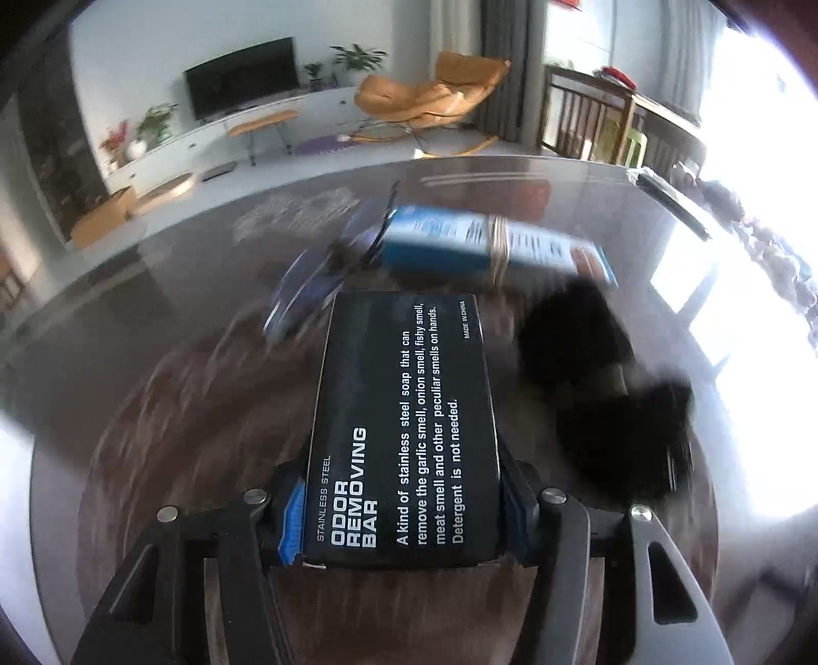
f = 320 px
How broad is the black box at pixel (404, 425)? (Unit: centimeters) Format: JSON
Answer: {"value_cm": 5.3}
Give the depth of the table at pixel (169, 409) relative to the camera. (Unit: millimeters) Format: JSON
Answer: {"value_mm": 135}
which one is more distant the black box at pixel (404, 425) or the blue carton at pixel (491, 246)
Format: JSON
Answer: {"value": "blue carton"}
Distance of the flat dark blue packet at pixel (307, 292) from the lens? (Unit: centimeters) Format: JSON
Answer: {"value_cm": 17.9}
